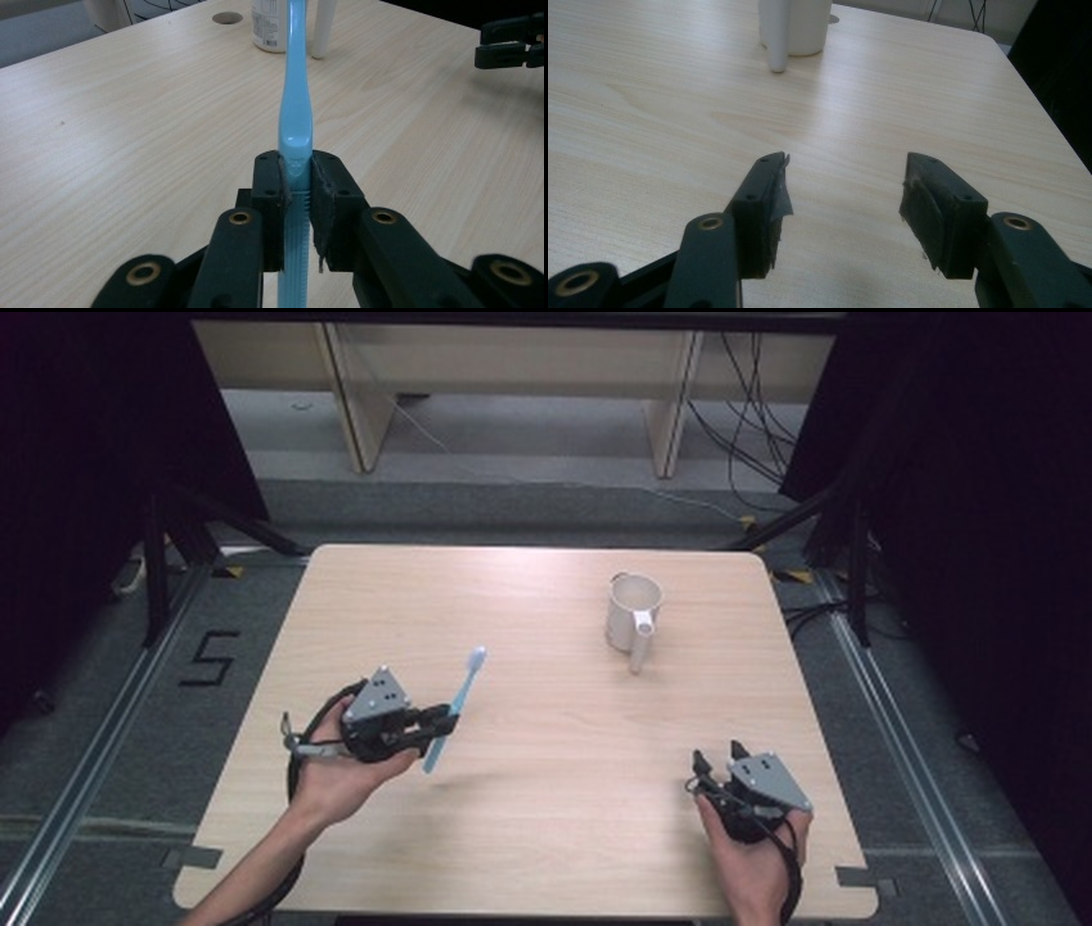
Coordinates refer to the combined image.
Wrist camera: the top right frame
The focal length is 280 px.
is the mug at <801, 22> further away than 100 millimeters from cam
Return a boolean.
true

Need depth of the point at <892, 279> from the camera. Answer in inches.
5.1 inches

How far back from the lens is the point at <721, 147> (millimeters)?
178 millimeters

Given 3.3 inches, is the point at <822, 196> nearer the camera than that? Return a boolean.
false

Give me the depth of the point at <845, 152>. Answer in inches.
7.4 inches

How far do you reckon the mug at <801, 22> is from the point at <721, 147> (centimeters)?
15.0 centimeters

